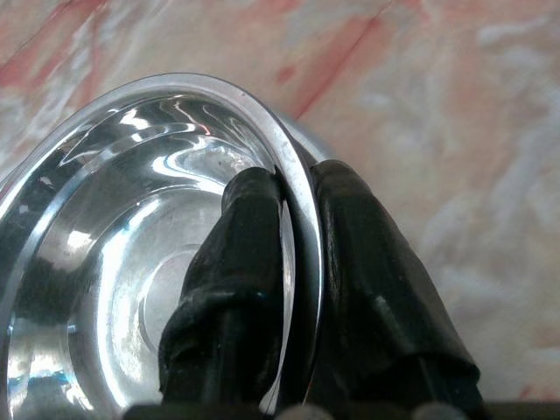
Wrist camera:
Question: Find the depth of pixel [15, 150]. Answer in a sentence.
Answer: From the viewpoint of this photo, pixel [15, 150] is 10.1 inches away.

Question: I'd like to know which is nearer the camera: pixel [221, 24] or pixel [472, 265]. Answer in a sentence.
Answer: Of pixel [221, 24] and pixel [472, 265], nearest the camera position is pixel [472, 265].

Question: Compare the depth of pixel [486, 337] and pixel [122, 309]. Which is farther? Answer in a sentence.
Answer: From the camera's viewpoint, the farther of pixel [486, 337] and pixel [122, 309] is pixel [122, 309].

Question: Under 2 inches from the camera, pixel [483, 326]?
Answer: No

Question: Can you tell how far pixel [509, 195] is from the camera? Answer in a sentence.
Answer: Pixel [509, 195] appears at a camera distance of 5.1 inches.

